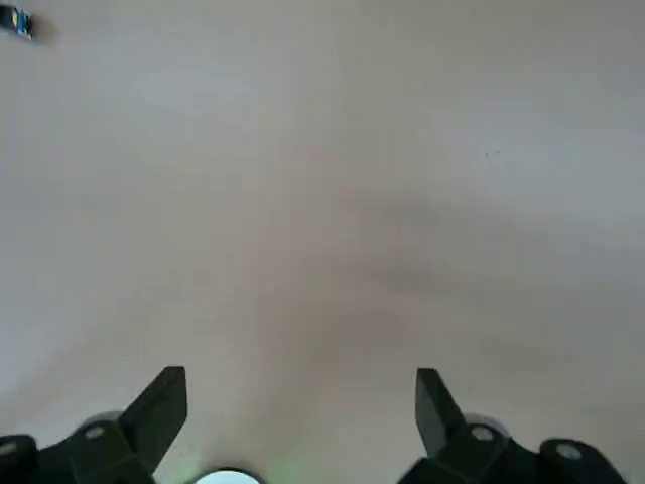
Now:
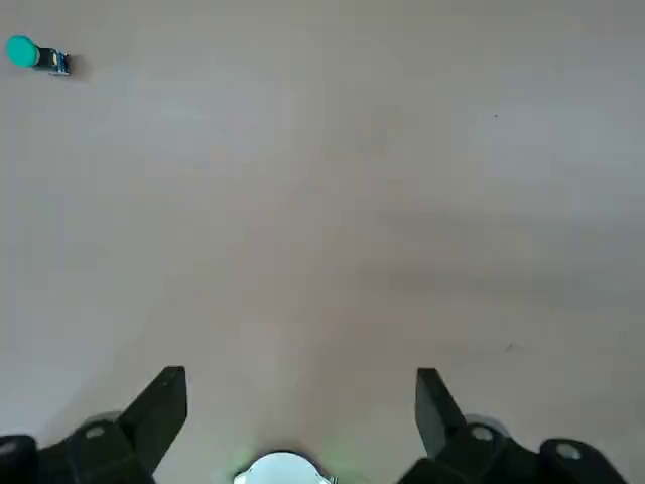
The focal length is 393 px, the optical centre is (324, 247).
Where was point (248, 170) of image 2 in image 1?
[227, 175]
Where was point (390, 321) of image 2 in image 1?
[359, 348]
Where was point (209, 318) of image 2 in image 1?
[167, 325]
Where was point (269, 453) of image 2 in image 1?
[215, 470]
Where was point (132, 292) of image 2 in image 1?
[85, 290]
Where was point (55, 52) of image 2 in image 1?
[16, 11]
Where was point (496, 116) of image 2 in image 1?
[495, 153]
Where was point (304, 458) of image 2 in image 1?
[254, 477]
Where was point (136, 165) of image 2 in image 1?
[103, 153]
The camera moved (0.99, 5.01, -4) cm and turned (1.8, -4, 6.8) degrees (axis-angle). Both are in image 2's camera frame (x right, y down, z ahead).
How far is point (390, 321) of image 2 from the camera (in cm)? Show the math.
In image 1: (359, 348)
Lens distortion: small
Corrected for the turn = (359, 348) rotated by (-1.8, 4, -6.8) degrees = (400, 356)
Shift in y = 356 − 321 = 35 px
Pixels from centre = 356 − 247 = 109 px
Depth = (focal length × move down − pixels from centre × move ahead) / shift = (393 × 5.01 − 109 × (-4)) / 35 = (1968.93 − (-436)) / 35 = 2404.93 / 35 = 68.7 cm
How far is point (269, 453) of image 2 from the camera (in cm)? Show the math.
In image 1: (215, 470)
Lens distortion: small
Corrected for the turn = (215, 470) rotated by (-1.8, 4, -6.8) degrees = (270, 493)
Shift in y = 493 − 453 = 40 px
Pixels from centre = 493 − 247 = 246 px
Depth = (focal length × move down − pixels from centre × move ahead) / shift = (393 × 5.01 − 246 × (-4)) / 40 = (1968.93 − (-984)) / 40 = 2952.93 / 40 = 73.8 cm
